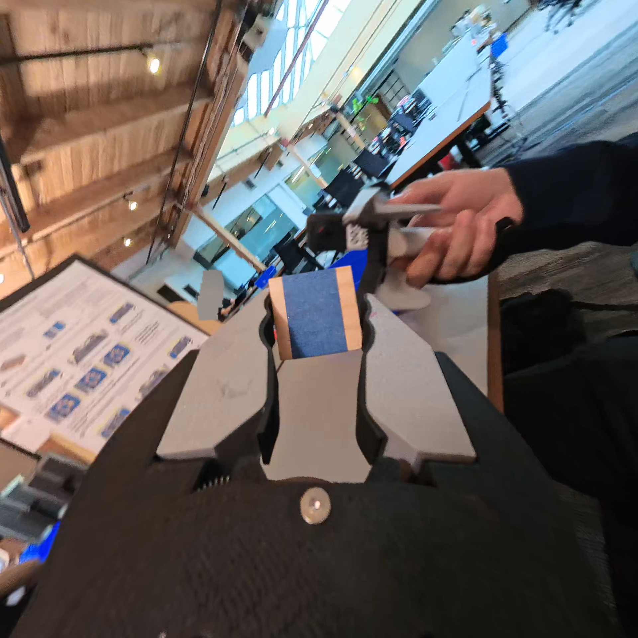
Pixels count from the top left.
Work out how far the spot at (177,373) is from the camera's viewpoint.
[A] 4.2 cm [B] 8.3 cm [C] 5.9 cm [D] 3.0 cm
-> [B]
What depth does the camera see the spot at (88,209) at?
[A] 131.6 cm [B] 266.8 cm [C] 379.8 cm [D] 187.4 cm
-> [C]
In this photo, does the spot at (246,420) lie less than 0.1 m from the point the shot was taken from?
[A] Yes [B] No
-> [A]
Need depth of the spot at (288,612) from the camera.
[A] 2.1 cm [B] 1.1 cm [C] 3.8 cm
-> [C]
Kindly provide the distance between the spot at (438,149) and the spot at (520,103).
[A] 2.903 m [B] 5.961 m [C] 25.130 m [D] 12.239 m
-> [A]
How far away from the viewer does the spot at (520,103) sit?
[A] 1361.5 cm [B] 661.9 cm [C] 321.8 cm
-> [C]
